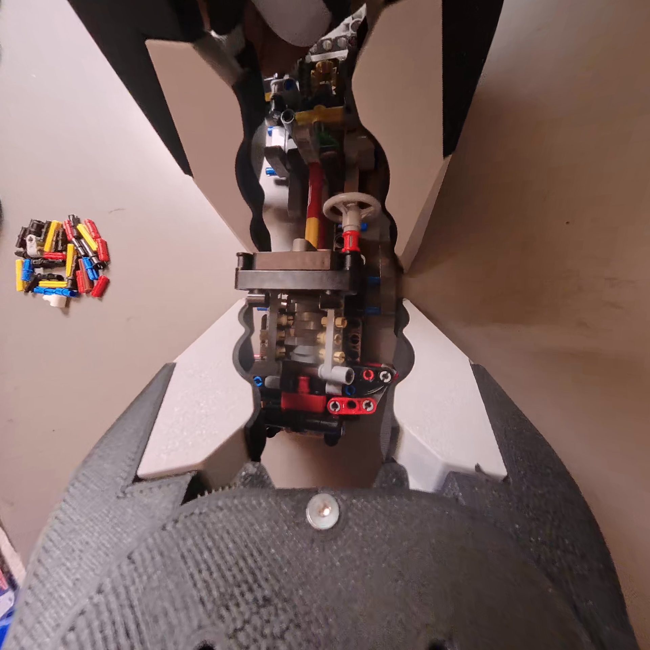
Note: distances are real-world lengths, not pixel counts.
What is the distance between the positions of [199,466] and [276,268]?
0.077 meters

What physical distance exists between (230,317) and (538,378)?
155 mm

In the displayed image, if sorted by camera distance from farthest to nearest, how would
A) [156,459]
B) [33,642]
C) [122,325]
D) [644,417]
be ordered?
1. [122,325]
2. [644,417]
3. [156,459]
4. [33,642]

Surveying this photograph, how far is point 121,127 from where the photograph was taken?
191mm

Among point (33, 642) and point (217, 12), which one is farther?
point (217, 12)

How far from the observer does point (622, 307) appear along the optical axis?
13.4cm

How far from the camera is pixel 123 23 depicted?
0.074 meters

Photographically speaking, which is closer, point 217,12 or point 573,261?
point 217,12

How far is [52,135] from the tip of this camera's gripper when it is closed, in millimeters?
243

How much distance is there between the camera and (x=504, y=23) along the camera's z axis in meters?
0.146

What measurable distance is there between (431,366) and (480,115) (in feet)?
0.487

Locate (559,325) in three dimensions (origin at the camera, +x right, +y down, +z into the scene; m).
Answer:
(0.120, 0.000, 0.139)

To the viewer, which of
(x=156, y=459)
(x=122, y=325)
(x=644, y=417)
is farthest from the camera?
(x=122, y=325)

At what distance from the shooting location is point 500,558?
0.147ft

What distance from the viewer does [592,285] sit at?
0.137 metres

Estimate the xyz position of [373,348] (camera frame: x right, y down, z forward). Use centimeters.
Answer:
(2.8, 1.3, 15.7)

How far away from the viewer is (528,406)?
0.141m

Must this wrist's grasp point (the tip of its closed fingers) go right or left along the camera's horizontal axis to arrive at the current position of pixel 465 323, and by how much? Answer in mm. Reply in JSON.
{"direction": "right", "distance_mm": 76}

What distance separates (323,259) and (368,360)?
0.233 feet

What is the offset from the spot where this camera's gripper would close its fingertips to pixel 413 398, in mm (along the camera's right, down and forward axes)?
(25, 35, -75)

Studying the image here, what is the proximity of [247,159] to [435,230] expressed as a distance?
4.03 inches

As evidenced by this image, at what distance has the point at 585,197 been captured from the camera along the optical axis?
0.138m

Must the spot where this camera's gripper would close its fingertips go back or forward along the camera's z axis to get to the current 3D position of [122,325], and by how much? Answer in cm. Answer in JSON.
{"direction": "forward", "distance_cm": 3.6}

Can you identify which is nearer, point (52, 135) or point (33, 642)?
point (33, 642)

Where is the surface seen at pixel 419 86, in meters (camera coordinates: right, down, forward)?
(0.027, -0.068, 0.078)

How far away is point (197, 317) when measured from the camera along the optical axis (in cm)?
17.8

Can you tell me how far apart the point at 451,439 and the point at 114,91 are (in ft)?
0.959
